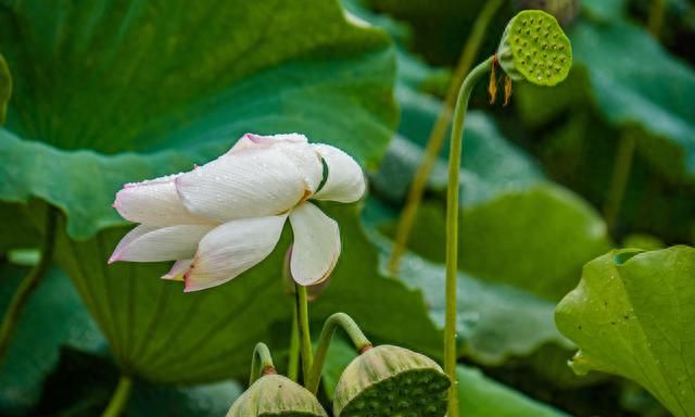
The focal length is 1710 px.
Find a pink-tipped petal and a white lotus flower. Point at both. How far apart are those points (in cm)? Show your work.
Pink-tipped petal: at (243, 186), depth ≈ 137.9 cm
White lotus flower: at (241, 212), depth ≈ 138.1 cm
Offset in the image plane ≈ 2.1 cm
Depth offset = 138.1 − 137.9 = 0.2 cm
Total distance = √(offset in the image plane² + depth offset²) = √(2.1² + 0.2²) = 2.1 cm
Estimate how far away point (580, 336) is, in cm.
164.3
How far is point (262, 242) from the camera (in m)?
1.37
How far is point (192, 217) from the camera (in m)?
1.39
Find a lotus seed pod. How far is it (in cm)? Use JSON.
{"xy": [535, 49], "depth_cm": 140.2}
